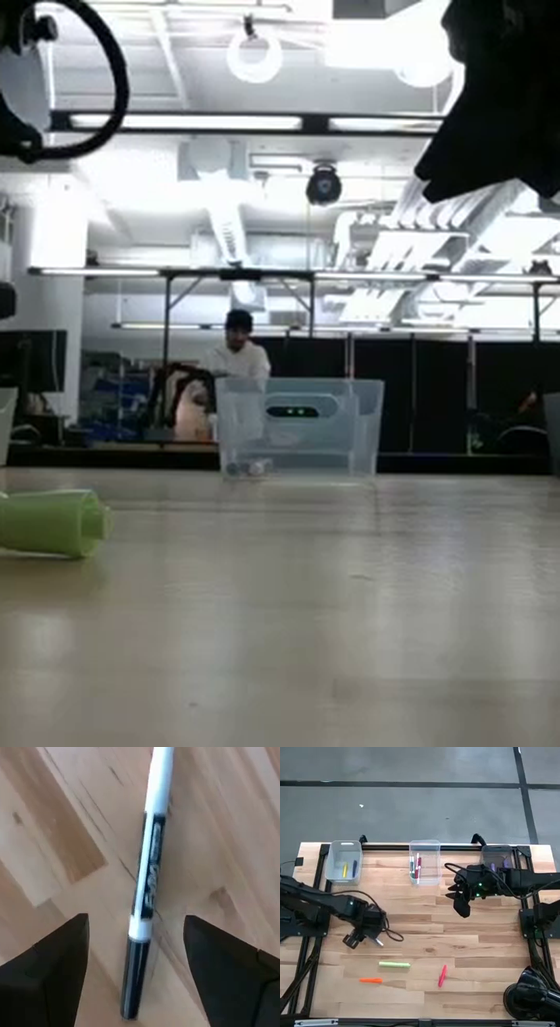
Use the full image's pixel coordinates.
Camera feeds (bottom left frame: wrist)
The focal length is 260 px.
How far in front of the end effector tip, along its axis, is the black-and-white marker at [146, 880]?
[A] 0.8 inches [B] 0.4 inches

A

